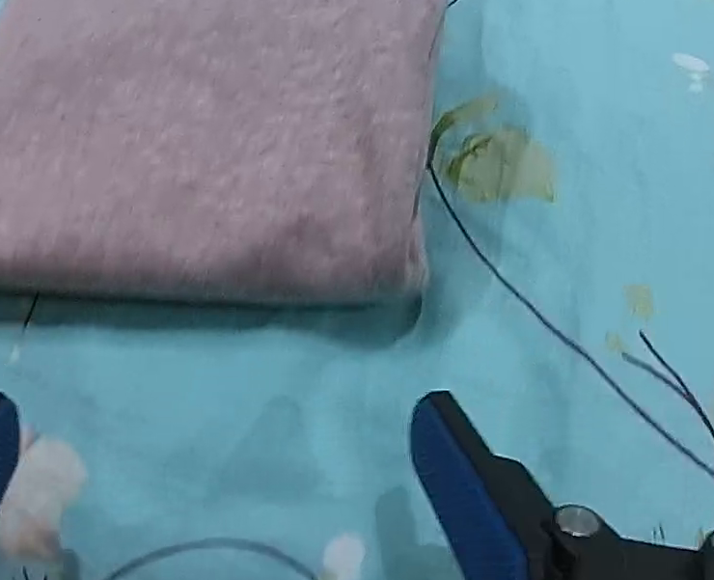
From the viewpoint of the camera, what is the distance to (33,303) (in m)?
0.19

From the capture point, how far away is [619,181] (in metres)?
0.18

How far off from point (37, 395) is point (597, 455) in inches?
6.81

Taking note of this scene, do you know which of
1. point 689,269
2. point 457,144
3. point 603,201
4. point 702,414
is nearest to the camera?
point 702,414

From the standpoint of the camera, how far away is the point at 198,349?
18.2 cm

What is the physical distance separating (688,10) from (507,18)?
0.301 feet

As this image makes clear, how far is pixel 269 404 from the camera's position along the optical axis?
173 millimetres

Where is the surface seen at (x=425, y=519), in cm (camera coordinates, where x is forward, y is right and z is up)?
(14.9, 2.0, -6.0)

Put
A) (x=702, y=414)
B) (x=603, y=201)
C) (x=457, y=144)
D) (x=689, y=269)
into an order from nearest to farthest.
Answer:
(x=702, y=414) → (x=689, y=269) → (x=603, y=201) → (x=457, y=144)

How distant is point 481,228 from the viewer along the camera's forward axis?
0.19m

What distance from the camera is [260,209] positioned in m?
0.17

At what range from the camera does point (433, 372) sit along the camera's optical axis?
171 millimetres

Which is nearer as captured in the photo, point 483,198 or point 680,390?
point 680,390

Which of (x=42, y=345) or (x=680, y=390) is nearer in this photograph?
(x=680, y=390)

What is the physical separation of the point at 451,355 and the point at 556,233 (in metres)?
0.05

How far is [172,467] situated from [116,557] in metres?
0.03

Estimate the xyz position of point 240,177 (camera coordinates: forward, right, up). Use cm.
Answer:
(18.0, -3.6, 3.5)

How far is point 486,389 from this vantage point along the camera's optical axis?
0.16 metres

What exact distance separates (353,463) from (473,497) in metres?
0.07

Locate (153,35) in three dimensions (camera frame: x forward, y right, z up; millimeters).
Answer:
(206, -76, 100)

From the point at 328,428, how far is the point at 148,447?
0.06m

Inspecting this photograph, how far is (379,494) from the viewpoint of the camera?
0.16 meters

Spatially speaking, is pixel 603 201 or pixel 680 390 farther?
pixel 603 201
